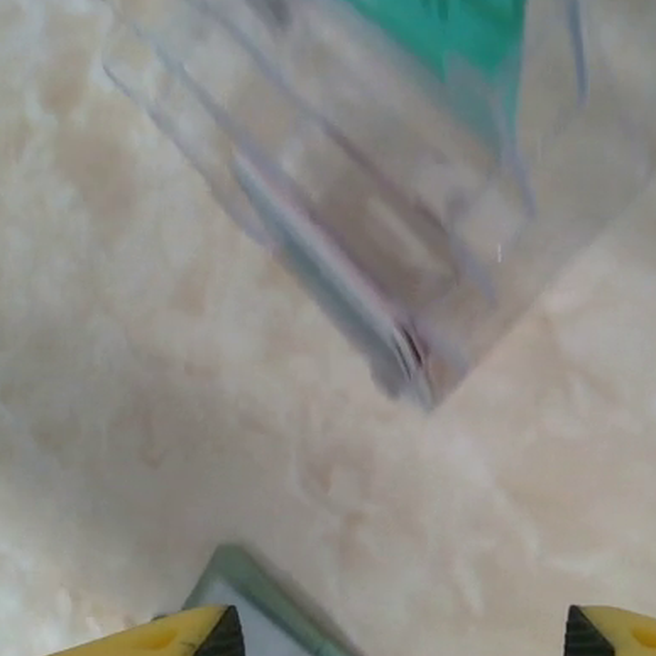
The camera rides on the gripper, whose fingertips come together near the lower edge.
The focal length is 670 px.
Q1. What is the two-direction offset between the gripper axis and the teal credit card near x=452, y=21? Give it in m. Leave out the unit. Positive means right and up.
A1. [0.010, 0.081]

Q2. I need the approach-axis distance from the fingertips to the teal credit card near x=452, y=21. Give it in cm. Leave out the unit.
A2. 8.3

